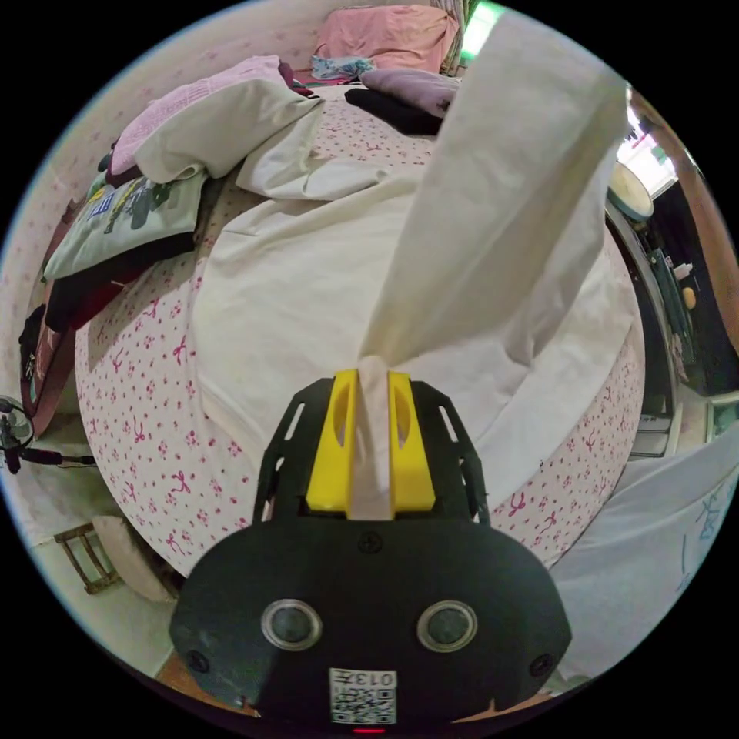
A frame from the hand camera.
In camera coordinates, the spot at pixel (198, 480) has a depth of 0.147 m.
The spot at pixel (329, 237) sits 0.182 m from the camera.
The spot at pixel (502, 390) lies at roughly 0.171 m from the camera.
